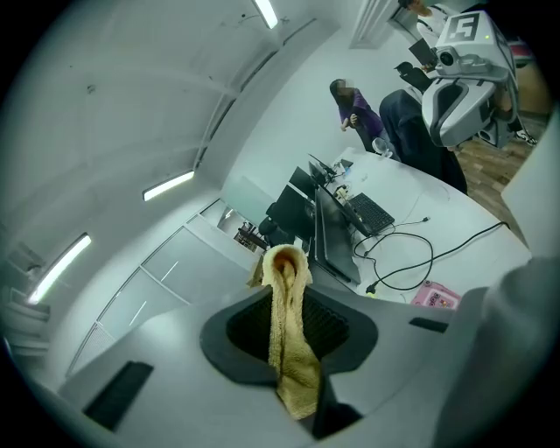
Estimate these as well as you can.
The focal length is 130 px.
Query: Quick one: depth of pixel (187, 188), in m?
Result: 3.04 metres
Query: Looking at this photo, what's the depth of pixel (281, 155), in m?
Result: 2.96 metres
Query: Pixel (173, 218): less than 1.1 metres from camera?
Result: no
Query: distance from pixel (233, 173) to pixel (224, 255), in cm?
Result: 221 centimetres
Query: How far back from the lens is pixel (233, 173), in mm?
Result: 3435 millimetres
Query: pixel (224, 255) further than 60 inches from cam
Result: yes
